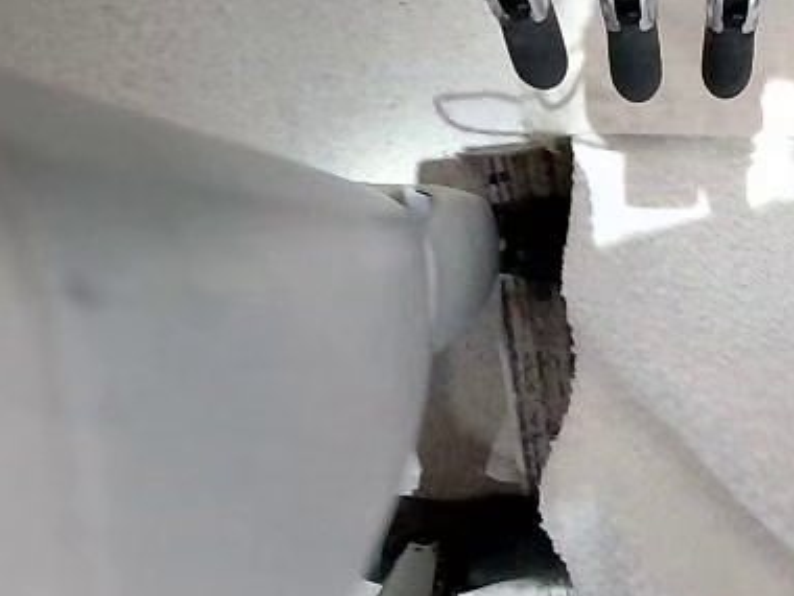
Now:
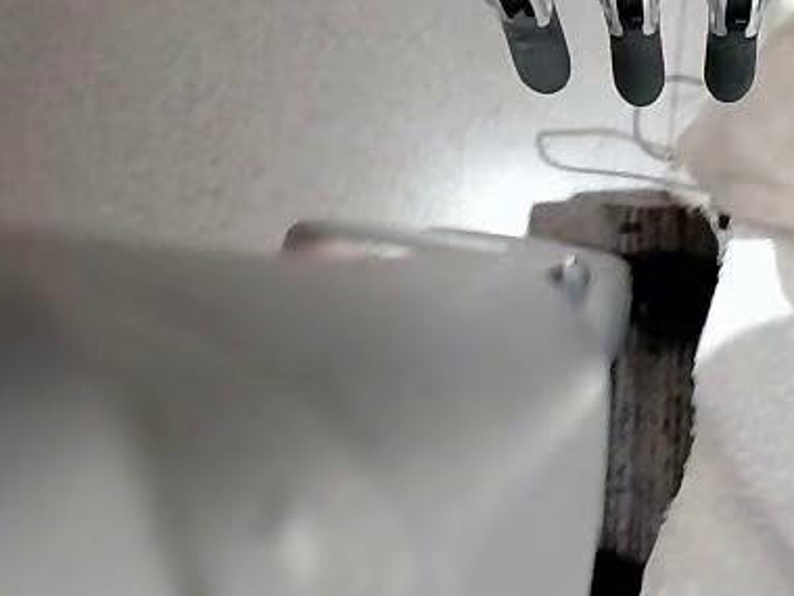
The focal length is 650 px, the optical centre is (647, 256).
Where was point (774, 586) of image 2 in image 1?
[662, 469]
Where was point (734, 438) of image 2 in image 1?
[607, 344]
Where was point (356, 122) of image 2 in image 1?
[174, 113]
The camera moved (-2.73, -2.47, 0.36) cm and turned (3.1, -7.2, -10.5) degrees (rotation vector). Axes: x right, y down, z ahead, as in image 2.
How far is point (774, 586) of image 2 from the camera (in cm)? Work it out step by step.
In image 1: (662, 469)
Lens distortion: small
Corrected for the turn = (662, 469) rotated by (-3.1, 7.2, 10.5) degrees = (701, 517)
Parallax in x = 701 - 774 = -73 px
Pixels from centre = 701 - 647 = 54 px
Depth = (focal length * move right - pixels from centre * move ahead) / parallax = (650 * (-2.73) - 54 * 0.36) / (-73) = (-1774.5 - 19.44) / (-73) = -1793.94 / (-73) = 24.6 cm
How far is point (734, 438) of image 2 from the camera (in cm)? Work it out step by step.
In image 1: (607, 344)
Lens distortion: small
Corrected for the turn = (607, 344) rotated by (-3.1, 7.2, 10.5) degrees = (670, 378)
Parallax in x = 670 - 734 = -64 px
Pixels from centre = 670 - 647 = 23 px
Depth = (focal length * move right - pixels from centre * move ahead) / parallax = (650 * (-2.73) - 23 * 0.36) / (-64) = (-1774.5 - 8.28) / (-64) = -1782.78 / (-64) = 27.9 cm
